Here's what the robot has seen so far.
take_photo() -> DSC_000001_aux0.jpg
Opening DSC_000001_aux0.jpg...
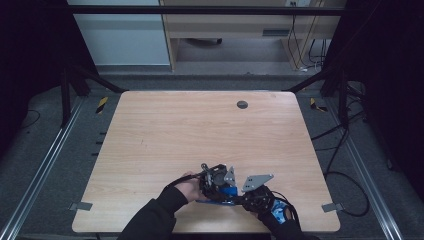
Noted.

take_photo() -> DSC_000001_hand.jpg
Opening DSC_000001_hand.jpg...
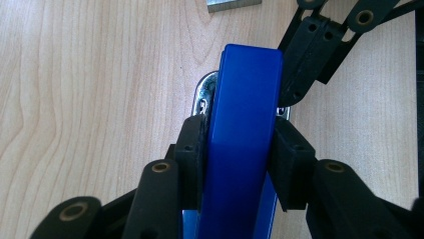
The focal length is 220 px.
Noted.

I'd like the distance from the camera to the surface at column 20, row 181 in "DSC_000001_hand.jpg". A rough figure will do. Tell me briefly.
0.14 m from the camera.
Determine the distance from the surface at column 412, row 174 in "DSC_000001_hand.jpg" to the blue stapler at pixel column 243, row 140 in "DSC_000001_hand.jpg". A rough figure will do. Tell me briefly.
Just about 0.12 m.
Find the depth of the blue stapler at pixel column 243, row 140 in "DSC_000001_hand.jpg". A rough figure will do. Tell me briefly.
I'd estimate 0.07 m.
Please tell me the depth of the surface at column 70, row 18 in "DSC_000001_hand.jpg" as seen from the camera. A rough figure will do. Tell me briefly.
It's about 0.15 m away.
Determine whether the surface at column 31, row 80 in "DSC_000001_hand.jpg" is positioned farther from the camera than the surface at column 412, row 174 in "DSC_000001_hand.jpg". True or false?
true
